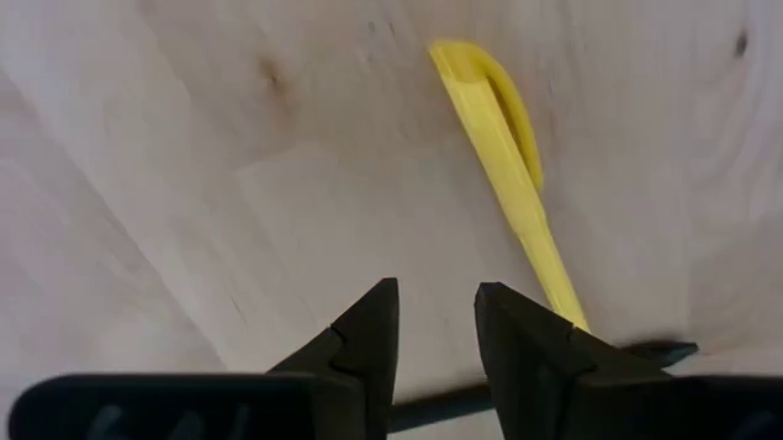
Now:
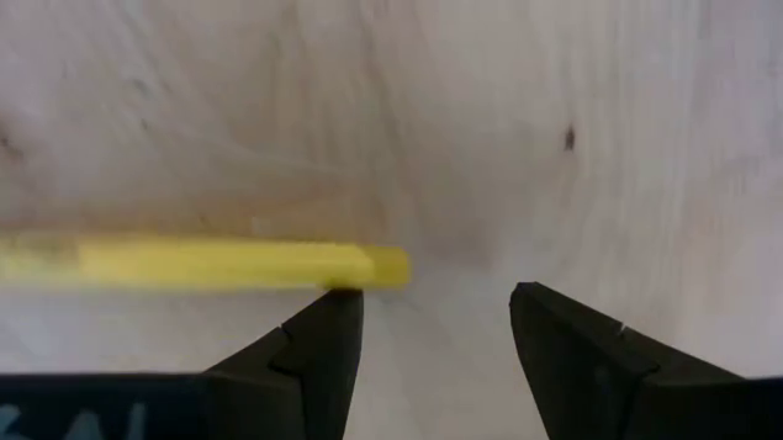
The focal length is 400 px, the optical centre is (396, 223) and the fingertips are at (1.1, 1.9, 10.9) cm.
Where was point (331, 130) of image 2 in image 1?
[516, 54]
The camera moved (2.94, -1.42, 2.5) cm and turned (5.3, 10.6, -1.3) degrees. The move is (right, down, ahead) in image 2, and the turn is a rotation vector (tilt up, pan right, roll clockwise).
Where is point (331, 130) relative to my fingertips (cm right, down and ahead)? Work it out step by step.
Same point in image 1: (516, 54)
Lens distortion: small
Corrected for the turn = (516, 54) rotated by (-5.3, -10.6, 1.3) degrees = (439, 103)
Parallax in x = 439 - 331 = 108 px
Pixels from centre = 439 - 396 = 43 px
Depth = (focal length * move right - pixels from centre * move ahead) / parallax = (400 * 2.94 - 43 * 2.5) / 108 = (1176 - 107.5) / 108 = 1068.5 / 108 = 9.9 cm
Right of the camera = (x - centre x) * depth / focal length = (331 - 396) * 9.9 / 400 = -1.6 cm
Down from the camera = (y - centre y) * depth / focal length = (130 - 223) * 9.9 / 400 = -2.3 cm
From the fingertips = (right, down, depth) - fingertips = (-1.6, -2.3, 9.9) - (1.1, 1.9, 10.9) = (-2.7, -4.2, -1.0) cm
Between the fingers? no
